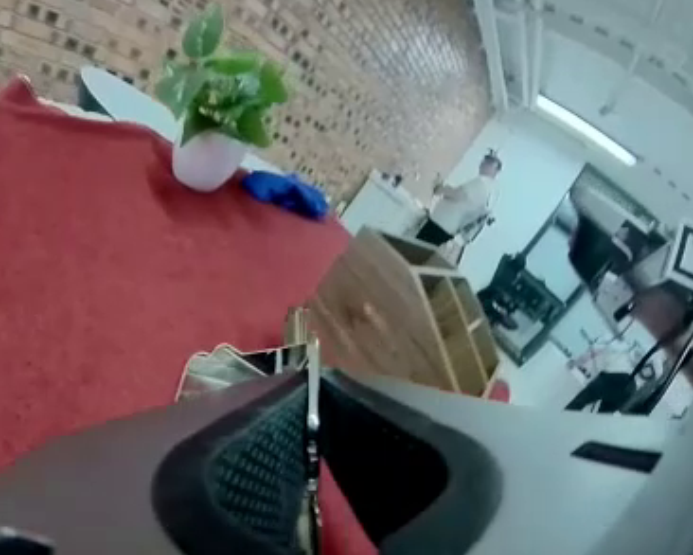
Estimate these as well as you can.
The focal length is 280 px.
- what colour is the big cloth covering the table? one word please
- red
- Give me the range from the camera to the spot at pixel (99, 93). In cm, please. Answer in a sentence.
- The camera sees the spot at pixel (99, 93) at a depth of 54.2 centimetres.
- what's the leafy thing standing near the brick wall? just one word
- plant
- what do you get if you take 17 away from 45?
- you get 28
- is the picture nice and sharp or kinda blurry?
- it's a bit soft and blurry, especially in the background.
